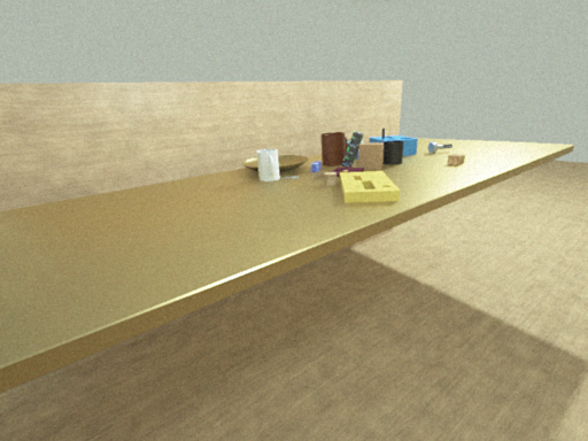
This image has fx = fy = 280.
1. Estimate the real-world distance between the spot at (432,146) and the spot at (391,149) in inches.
roughly 12 inches
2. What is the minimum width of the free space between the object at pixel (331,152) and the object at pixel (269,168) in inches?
roughly 9 inches
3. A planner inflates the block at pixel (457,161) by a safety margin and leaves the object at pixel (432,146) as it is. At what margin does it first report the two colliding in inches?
roughly 8 inches
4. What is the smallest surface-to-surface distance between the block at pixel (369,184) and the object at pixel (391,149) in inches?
roughly 9 inches
